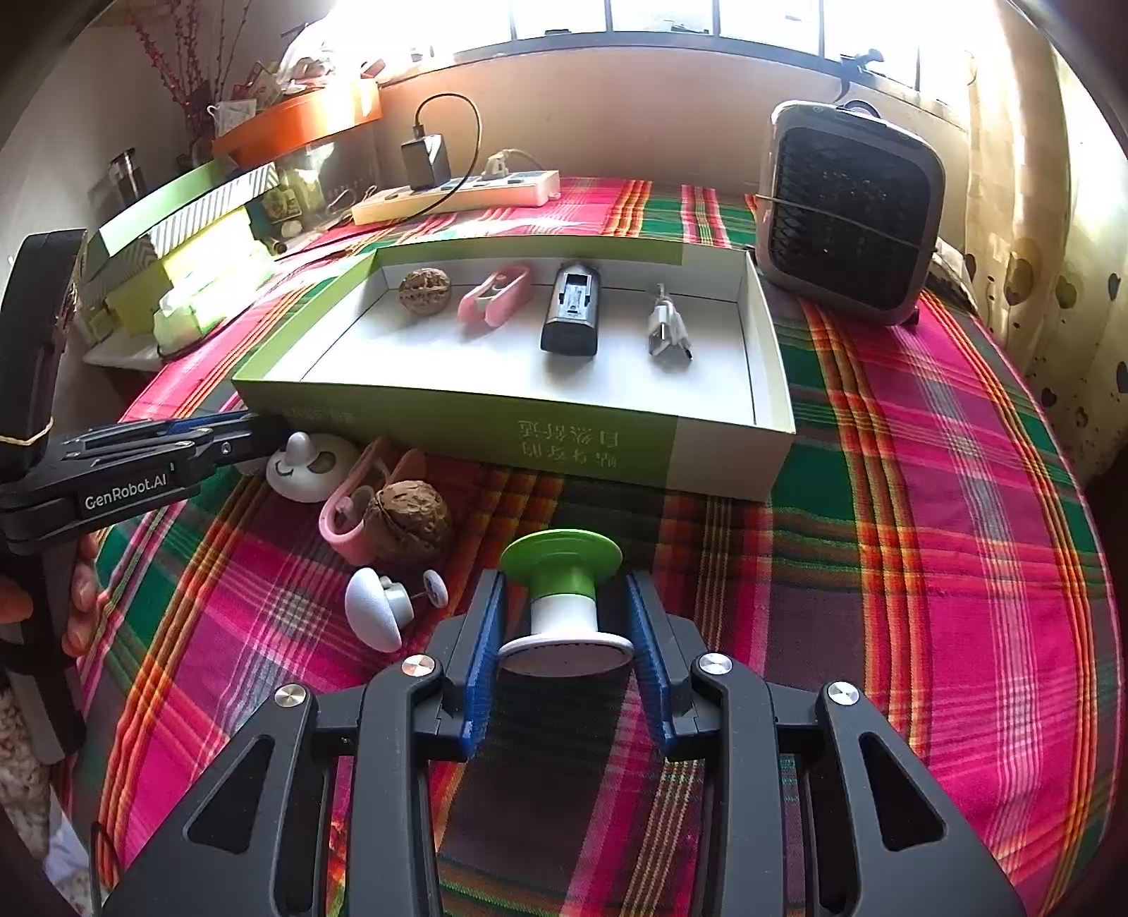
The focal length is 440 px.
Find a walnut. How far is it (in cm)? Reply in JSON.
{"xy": [409, 527], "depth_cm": 12.1}
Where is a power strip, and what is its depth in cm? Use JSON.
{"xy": [519, 189], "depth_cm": 37.5}
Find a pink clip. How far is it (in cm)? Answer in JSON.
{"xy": [507, 288], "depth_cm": 22.0}
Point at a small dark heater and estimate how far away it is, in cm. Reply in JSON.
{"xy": [851, 189], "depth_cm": 16.3}
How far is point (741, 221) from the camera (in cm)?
34.2
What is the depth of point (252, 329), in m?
0.286
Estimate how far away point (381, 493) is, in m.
0.125
